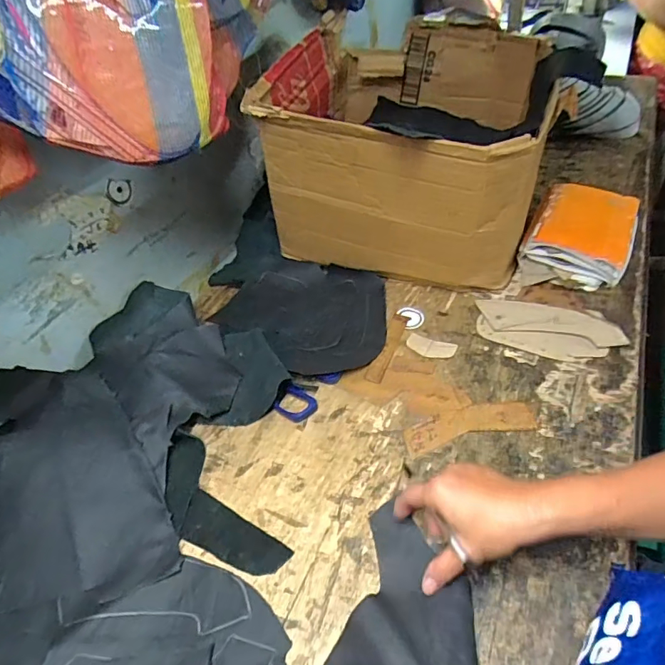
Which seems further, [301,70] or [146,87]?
[301,70]

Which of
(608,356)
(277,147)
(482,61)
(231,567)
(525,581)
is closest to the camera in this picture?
(525,581)

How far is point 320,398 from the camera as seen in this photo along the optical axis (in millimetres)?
559

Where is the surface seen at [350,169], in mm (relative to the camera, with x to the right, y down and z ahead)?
(24, -195, 567)

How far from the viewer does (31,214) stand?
1.711 feet

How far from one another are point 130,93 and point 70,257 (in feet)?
0.76

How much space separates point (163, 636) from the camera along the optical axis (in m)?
0.39

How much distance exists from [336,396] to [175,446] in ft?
0.61

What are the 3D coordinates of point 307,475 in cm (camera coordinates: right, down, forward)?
(-2.4, 15.0, 48.6)

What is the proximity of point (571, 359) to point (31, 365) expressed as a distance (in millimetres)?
627

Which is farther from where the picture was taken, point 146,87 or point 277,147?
point 277,147

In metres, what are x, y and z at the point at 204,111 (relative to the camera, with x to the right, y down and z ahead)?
(-0.124, -0.218, 0.481)

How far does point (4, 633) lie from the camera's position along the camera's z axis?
0.40 m

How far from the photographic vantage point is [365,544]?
0.42 metres

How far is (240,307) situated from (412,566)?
443 millimetres

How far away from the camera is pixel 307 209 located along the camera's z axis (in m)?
0.64

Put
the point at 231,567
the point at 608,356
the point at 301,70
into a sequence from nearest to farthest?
the point at 231,567 → the point at 608,356 → the point at 301,70

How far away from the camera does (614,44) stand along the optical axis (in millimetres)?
1469

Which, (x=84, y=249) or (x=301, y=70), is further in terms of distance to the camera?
(x=301, y=70)

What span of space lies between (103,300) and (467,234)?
0.47m

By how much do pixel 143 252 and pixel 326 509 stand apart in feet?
1.42

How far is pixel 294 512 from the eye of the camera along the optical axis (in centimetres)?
45.9

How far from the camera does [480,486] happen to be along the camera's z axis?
0.36 m
